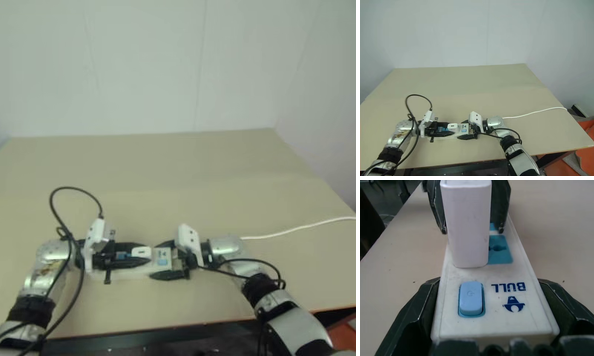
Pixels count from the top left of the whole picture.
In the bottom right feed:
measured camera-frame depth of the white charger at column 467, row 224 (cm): 7
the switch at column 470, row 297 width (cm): 1
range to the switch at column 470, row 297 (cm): 7
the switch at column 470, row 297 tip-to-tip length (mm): 18
